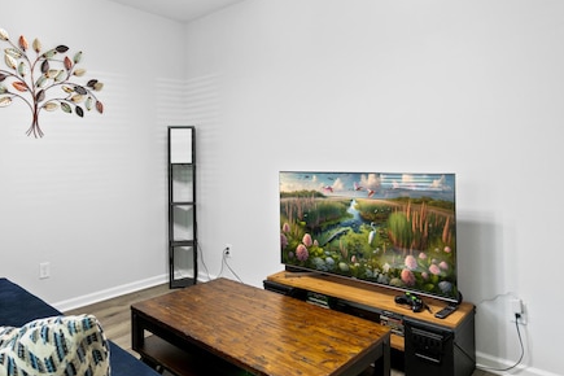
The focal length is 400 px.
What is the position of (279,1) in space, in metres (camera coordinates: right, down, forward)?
(-0.02, -1.54, 3.17)

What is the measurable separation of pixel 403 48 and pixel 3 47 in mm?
2821

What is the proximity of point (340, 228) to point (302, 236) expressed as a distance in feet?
0.97

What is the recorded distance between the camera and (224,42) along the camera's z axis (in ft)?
11.8

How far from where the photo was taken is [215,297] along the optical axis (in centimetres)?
233

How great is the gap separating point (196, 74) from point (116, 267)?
199 centimetres

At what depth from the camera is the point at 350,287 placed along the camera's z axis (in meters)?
2.65

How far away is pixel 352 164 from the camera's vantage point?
9.44ft

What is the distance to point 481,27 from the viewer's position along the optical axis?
2.32 meters

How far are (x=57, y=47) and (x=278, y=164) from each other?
6.61 feet

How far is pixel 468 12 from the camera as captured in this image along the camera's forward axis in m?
2.35

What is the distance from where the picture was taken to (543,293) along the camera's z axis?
2.27 meters

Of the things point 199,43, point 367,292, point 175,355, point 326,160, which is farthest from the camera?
point 199,43

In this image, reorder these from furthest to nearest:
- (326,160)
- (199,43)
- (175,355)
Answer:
(199,43) → (326,160) → (175,355)

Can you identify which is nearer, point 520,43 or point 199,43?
point 520,43

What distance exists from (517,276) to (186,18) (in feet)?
11.4

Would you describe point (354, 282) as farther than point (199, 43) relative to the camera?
No

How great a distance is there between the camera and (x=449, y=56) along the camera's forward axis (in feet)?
8.00

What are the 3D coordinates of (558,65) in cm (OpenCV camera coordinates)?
(140, -63, 213)

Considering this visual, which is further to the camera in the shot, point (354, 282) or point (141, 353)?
point (354, 282)

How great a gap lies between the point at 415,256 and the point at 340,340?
78 centimetres

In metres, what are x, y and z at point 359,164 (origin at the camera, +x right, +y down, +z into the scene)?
(0.54, -0.18, 2.84)

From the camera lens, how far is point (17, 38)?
2.70 m
